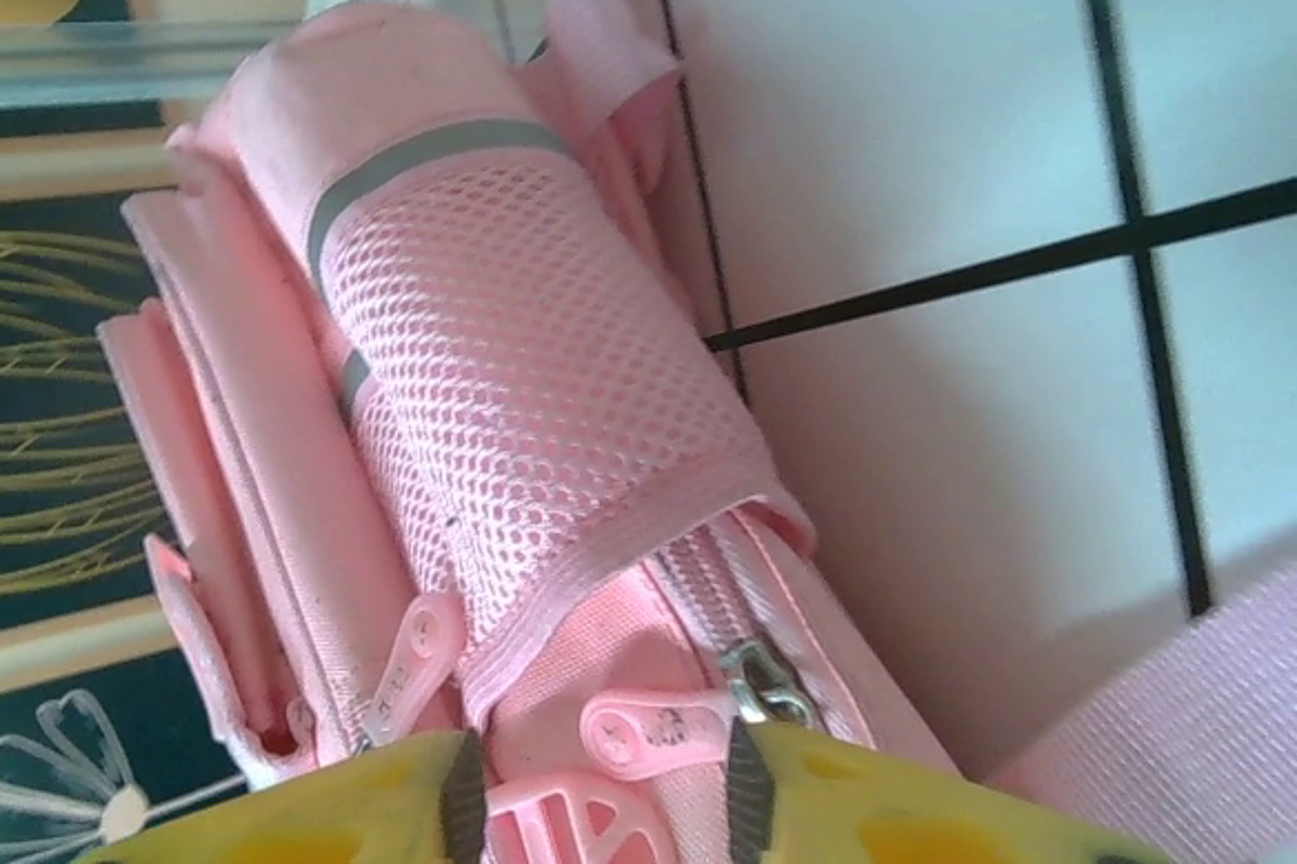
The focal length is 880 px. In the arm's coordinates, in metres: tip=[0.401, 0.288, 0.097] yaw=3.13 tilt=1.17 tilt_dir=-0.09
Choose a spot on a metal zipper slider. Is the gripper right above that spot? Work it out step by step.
Metal zipper slider: pixel (767, 687)
Where the gripper would land: (1139, 596)
Gap right in the picture ≈ -0.020 m
Gap up in the picture ≈ -0.014 m
Picture right, in the arm's axes = (cos(yaw), sin(yaw)) = (cos(3.13), sin(3.13)) = (-1.000, 0.012)
Picture up, in the arm's axes = (-sin(yaw), cos(yaw)) = (-0.012, -1.000)
Move = gap right × picture right + gap up × picture up = -0.020 × (-1.000, 0.012) + (-0.014) × (-0.012, -1.000) = (0.020, 0.014) m
New position = tip + move = (0.401, 0.288) + (0.020, 0.014) = (0.421, 0.302) m
Distance to move = √(0.020² + 0.014²) = 0.024 m
Lined up (within 0.02 m)? 0.024 ≥ 0.02, so no
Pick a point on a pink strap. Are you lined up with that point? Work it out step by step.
Pink strap: pixel (1175, 758)
Where the gripper would land: (1139, 596)
Gap right in the picture ≈ 0.012 m
Gap up in the picture ≈ -0.017 m
Picture right, in the arm's axes = (cos(yaw), sin(yaw)) = (cos(3.13), sin(3.13)) = (-1.000, 0.012)
Picture up, in the arm's axes = (-sin(yaw), cos(yaw)) = (-0.012, -1.000)
Move = gap right × picture right + gap up × picture up = 0.012 × (-1.000, 0.012) + (-0.017) × (-0.012, -1.000) = (-0.012, 0.017) m
New position = tip + move = (0.401, 0.288) + (-0.012, 0.017) = (0.389, 0.305) m
Distance to move = √((-0.012)² + 0.017²) = 0.021 m
Lined up (within 0.02 m)? 0.021 ≥ 0.02, so no
